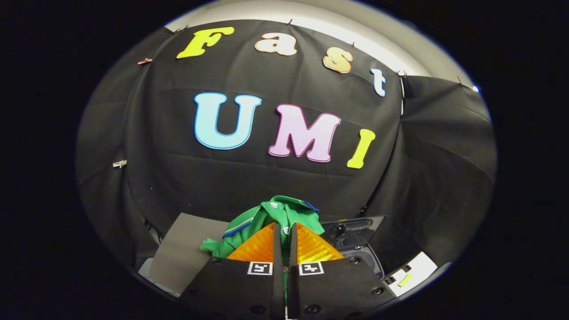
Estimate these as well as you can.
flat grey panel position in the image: (189, 253)
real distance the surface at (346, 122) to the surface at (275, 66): 54.6 centimetres
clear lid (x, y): clear lid not found
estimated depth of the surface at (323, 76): 66.2 centimetres
